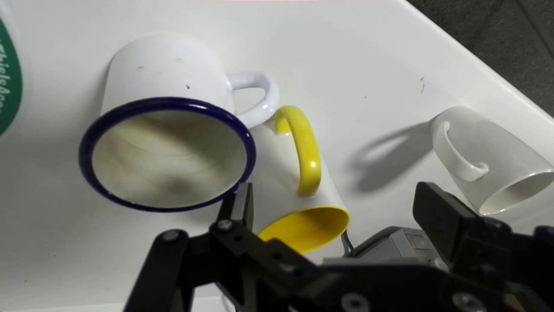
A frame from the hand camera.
Question: Find the distance between the yellow cup located at (281, 164) and the camera. I need it in inches. Use a full sentence.
Answer: The yellow cup located at (281, 164) appears at a camera distance of 9.1 in.

Question: What depth does the camera see the surface at (121, 84) at, in inches? Use a full sentence.
Answer: Looking through the camera, the surface at (121, 84) is about 6.2 in away.

Question: Tell me the distance from the viewpoint to the surface at (326, 203). I need it in inches. Tell me briefly.
Answer: The depth at the surface at (326, 203) is 8.3 in.

